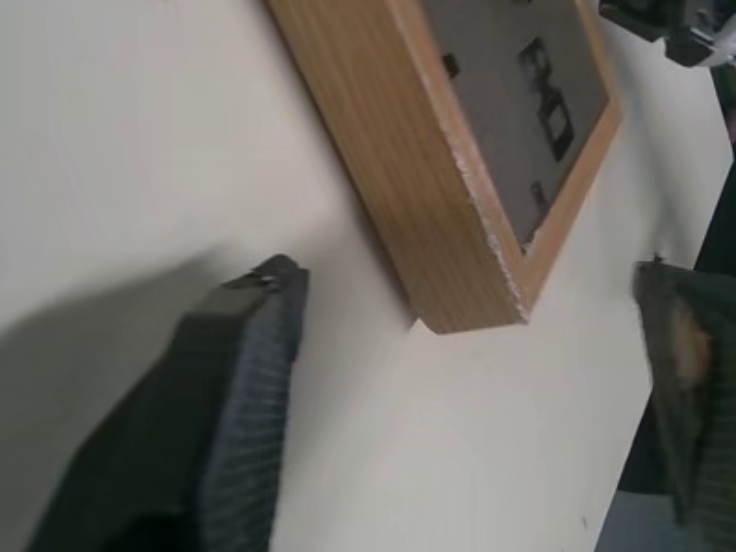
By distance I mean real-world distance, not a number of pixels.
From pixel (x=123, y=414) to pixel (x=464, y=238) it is 77 mm.
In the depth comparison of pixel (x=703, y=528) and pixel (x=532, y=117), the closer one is pixel (x=703, y=528).
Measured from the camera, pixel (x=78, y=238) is 92 mm away.
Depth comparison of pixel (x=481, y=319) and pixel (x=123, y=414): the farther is pixel (x=481, y=319).
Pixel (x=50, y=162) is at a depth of 90 mm.
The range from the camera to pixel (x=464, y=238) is 136 mm.
